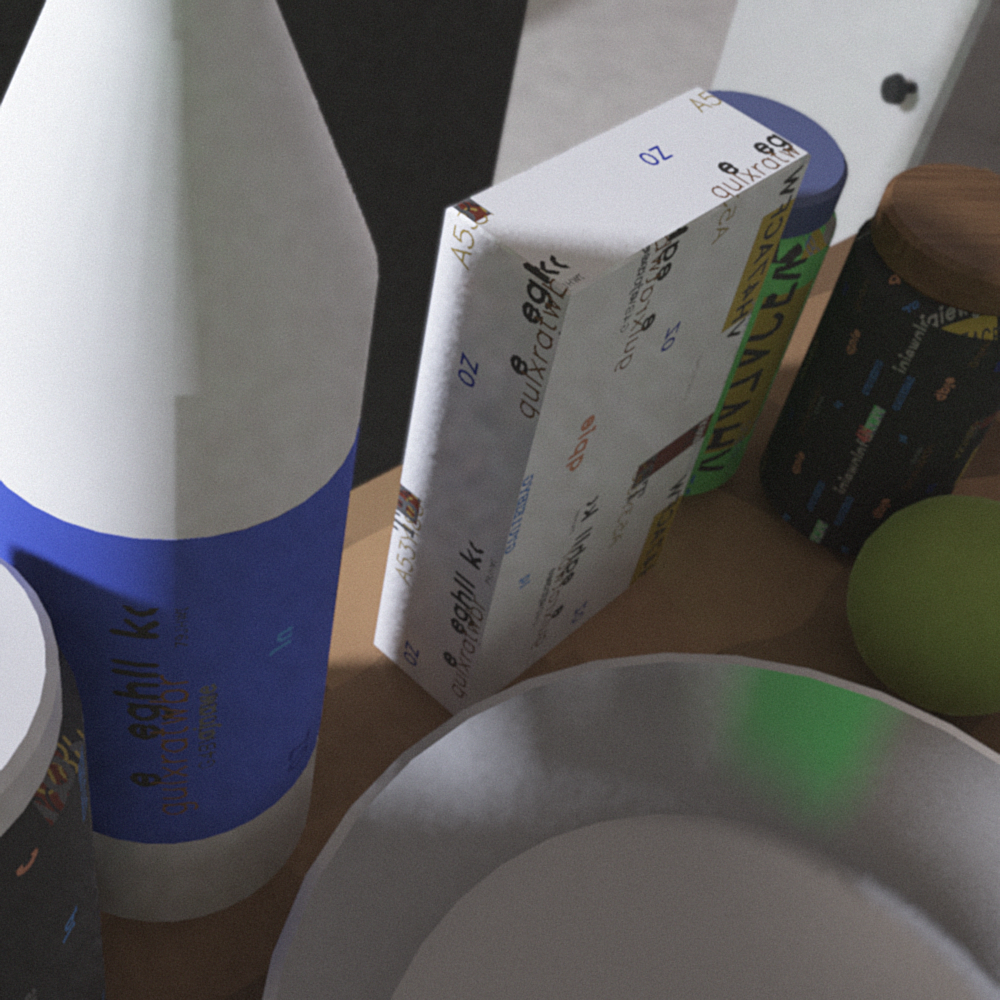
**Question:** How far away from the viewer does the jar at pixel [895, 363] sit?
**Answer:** 43.0 centimetres

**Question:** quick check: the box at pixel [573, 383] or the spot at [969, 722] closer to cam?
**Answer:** The box at pixel [573, 383]

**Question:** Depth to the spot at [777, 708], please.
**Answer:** 39.8 centimetres

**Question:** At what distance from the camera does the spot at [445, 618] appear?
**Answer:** 39.8 centimetres

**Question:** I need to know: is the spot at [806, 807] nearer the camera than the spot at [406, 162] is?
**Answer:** Yes

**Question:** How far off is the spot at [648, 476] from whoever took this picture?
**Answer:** 41.4 centimetres

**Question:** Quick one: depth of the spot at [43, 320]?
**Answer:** 22.6 centimetres

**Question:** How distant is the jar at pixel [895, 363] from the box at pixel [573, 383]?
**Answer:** 14.3 centimetres

